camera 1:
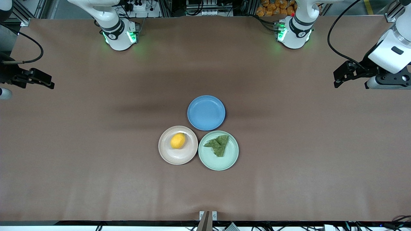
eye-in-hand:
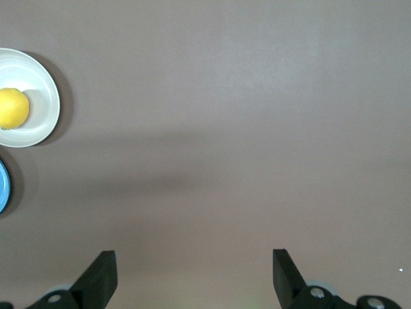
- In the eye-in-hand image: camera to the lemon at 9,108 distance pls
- about 52.2 cm
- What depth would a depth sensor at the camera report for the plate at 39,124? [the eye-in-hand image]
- about 57.5 cm
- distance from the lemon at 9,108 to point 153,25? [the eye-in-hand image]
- about 32.3 cm
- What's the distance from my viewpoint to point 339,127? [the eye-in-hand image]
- about 56.6 cm
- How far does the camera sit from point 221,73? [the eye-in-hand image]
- about 55.2 cm
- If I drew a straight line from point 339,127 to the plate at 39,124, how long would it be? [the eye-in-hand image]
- about 64.5 cm
